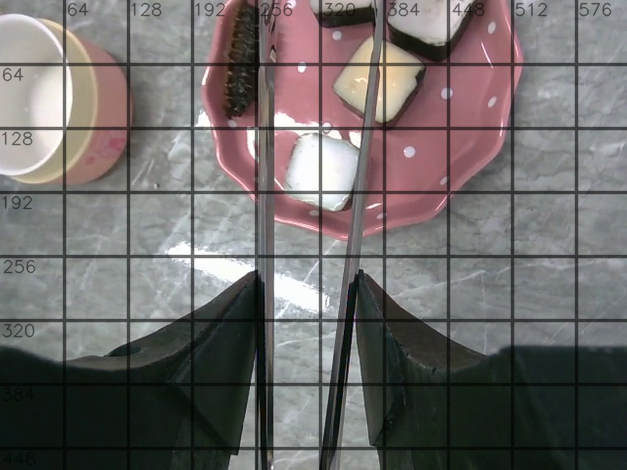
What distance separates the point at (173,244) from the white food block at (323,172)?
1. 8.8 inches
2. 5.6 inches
2
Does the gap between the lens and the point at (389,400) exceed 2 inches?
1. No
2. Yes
2
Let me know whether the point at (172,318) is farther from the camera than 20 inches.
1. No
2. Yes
1
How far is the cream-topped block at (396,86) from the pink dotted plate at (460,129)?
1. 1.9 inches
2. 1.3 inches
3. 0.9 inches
1
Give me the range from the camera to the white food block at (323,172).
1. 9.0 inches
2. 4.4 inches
1
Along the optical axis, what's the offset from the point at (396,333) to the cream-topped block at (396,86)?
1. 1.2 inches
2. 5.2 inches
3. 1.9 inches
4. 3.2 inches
2
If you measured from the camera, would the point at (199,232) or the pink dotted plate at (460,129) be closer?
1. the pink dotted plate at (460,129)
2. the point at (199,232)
1
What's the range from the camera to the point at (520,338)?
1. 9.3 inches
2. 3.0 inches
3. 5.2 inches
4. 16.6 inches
1
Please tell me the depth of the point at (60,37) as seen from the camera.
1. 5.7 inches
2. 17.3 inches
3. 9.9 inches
3
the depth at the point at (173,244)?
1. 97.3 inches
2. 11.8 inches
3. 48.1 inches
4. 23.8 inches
2
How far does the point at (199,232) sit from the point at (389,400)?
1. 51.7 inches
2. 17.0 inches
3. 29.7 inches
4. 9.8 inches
4
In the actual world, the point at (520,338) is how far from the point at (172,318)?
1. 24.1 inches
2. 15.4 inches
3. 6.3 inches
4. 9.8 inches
4
